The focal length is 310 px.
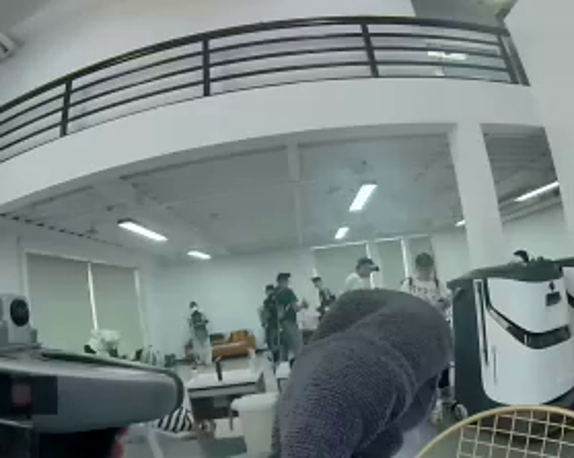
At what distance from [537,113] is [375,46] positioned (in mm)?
1666

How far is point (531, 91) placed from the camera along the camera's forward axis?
2517 millimetres

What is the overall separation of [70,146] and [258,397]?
2.79m

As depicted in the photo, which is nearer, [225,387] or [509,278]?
[509,278]

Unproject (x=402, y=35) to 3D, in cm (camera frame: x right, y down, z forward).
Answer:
(108.0, -196.3, 287.6)

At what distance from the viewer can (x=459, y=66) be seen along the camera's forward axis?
2814 mm

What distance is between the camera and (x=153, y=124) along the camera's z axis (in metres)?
2.67

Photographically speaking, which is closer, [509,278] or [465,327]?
[509,278]

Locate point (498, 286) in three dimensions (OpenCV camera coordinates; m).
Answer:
(1.230, 0.289, 1.563)

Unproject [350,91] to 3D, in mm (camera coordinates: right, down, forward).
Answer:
(509, -1162, 2574)

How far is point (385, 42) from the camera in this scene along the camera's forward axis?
9.425 ft

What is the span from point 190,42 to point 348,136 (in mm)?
1817

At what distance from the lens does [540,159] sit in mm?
3724

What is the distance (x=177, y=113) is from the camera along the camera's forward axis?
2.66 m

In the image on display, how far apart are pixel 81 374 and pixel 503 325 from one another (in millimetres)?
1969

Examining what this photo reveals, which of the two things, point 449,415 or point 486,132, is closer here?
point 449,415

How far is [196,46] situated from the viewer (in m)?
2.96

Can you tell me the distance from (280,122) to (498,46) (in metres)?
2.56

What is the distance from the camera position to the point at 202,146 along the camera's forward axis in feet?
8.53

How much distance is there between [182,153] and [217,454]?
2.43 m

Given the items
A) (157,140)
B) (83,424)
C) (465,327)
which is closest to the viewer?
(83,424)

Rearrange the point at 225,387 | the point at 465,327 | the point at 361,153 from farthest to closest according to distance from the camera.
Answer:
the point at 361,153 > the point at 225,387 > the point at 465,327

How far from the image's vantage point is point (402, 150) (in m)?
3.62
